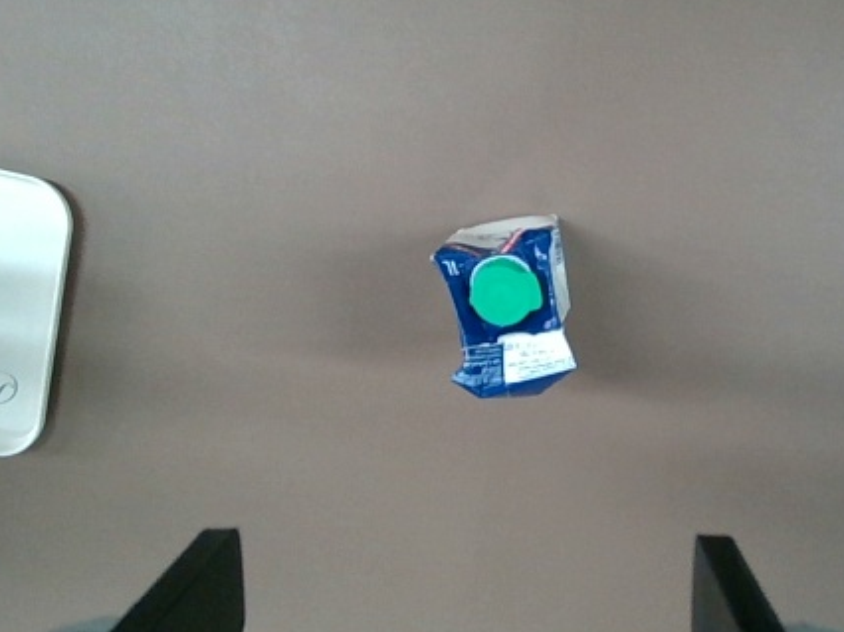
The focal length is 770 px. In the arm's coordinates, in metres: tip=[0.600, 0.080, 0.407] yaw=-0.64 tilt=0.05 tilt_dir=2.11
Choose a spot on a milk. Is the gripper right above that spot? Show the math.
Milk: at (506, 312)
Going straight down, the gripper lands at: (519, 351)
Offset right in the picture ≈ -0.006 m
Offset up in the picture ≈ 0.022 m
Picture right, in the arm's axes = (cos(yaw), sin(yaw)) = (cos(-0.64), sin(-0.64)) = (0.802, -0.597)
Picture up, in the arm's axes = (-sin(yaw), cos(yaw)) = (0.597, 0.802)
Move = offset right × picture right + offset up × picture up = -0.006 × (0.802, -0.597) + 0.022 × (0.597, 0.802) = (0.008, 0.021) m
New position = tip + move = (0.600, 0.080) + (0.008, 0.021) = (0.608, 0.101) m
Distance to move = √(0.008² + 0.021²) = 0.022 m
Lined up (within 0.02 m)? 0.022 ≥ 0.02, so no
